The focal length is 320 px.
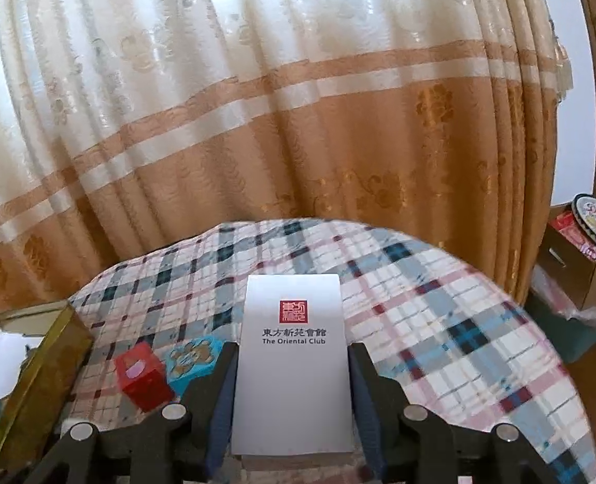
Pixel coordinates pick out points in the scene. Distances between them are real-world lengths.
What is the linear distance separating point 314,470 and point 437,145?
1.950ft

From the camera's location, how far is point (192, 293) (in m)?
0.31

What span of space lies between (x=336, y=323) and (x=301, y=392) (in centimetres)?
3.1

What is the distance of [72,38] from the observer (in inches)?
12.02

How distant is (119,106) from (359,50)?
36.8 centimetres

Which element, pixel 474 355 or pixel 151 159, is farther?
pixel 151 159

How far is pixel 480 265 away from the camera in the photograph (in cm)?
58.9

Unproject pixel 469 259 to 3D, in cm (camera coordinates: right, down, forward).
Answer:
(37.0, 3.1, 61.7)

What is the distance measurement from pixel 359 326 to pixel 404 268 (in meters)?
0.07

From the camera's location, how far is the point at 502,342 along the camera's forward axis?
15.9cm

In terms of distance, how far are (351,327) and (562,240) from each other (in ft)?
2.37

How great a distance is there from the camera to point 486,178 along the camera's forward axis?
1.646 ft

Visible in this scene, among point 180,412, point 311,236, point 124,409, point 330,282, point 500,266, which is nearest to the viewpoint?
point 180,412

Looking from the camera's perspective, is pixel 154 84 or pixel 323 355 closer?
pixel 323 355

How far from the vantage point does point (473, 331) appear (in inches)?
6.83

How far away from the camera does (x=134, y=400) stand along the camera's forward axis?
18.0 centimetres

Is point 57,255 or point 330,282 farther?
point 57,255

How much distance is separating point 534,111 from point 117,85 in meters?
0.70

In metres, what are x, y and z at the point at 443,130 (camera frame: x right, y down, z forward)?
(0.282, -0.221, 0.550)

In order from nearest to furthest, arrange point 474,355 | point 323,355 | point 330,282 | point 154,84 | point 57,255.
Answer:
point 323,355 → point 330,282 → point 474,355 → point 154,84 → point 57,255

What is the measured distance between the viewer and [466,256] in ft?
2.05

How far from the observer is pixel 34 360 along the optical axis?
186 millimetres

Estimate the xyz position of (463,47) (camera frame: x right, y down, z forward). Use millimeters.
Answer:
(272, -328, 405)
